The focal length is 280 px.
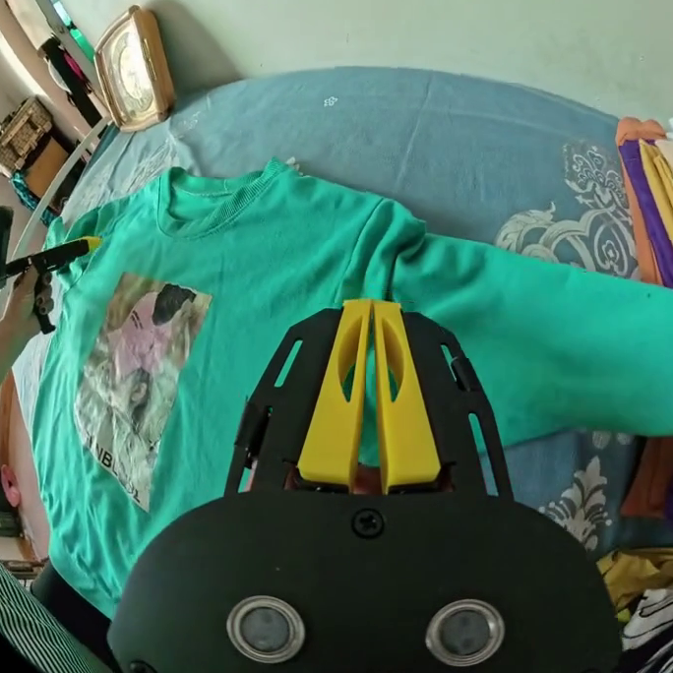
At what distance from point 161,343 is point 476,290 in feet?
1.09

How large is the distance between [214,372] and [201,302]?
82 mm

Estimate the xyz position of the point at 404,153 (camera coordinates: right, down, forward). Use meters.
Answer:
(0.073, -0.205, 0.261)

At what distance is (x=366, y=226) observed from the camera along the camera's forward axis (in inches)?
8.84

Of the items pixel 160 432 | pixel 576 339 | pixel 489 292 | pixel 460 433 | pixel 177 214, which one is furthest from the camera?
pixel 177 214

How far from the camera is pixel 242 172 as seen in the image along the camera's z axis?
332 mm

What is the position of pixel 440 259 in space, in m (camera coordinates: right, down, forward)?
(0.084, -0.063, 0.208)

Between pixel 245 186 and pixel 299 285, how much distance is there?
0.16m

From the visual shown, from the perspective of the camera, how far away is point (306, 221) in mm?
264

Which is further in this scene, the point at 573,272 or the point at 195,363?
the point at 195,363

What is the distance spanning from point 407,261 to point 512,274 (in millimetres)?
87

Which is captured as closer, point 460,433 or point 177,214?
point 460,433

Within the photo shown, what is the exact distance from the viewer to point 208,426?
24.4cm

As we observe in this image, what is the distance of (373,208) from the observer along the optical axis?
0.754 ft

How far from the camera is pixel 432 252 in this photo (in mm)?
213

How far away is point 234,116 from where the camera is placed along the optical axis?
395 mm

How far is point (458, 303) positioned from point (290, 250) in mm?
167

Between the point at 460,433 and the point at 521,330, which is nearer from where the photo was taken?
the point at 460,433

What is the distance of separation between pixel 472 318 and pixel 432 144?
8.51 inches

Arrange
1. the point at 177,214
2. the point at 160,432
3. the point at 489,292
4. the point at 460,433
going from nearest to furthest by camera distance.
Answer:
the point at 460,433, the point at 489,292, the point at 160,432, the point at 177,214

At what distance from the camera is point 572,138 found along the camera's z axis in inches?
8.00

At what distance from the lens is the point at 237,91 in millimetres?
432

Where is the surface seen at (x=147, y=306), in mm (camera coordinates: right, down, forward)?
(-250, -34, 317)
